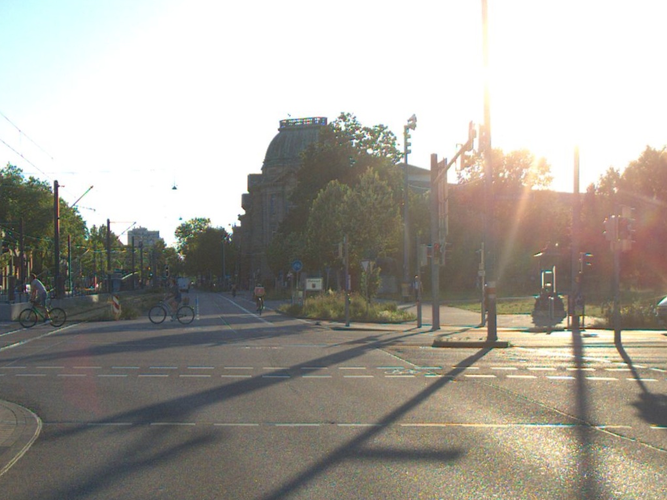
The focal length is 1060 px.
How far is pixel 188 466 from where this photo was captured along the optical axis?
8881mm

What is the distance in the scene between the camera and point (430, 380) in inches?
680

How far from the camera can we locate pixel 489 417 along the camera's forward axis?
12761 millimetres

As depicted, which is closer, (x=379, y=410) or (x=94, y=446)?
(x=94, y=446)

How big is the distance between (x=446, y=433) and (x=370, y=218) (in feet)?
146

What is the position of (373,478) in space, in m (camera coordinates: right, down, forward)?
(0.32, 1.76, 8.55)

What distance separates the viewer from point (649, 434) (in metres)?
11.5

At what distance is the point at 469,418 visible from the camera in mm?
12493

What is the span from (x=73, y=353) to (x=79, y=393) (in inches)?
335

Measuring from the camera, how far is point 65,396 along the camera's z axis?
14.3 metres

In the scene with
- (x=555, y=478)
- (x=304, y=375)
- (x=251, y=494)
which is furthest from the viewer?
(x=304, y=375)

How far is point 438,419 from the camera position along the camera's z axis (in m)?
12.5

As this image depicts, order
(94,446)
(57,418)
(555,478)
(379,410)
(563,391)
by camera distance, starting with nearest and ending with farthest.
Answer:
1. (555,478)
2. (94,446)
3. (57,418)
4. (379,410)
5. (563,391)

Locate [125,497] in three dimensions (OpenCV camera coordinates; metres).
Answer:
(-1.51, 1.71, 7.53)

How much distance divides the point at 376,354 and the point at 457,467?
1442 cm

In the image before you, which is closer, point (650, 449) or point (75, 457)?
point (75, 457)

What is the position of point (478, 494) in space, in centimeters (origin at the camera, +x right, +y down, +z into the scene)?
(108, 174, 798)

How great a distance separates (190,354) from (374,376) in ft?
21.3

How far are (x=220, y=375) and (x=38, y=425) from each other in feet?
22.5

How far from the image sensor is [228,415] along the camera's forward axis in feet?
40.7

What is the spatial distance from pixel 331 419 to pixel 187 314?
1211 inches

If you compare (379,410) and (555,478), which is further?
(379,410)

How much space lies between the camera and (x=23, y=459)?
9.13m
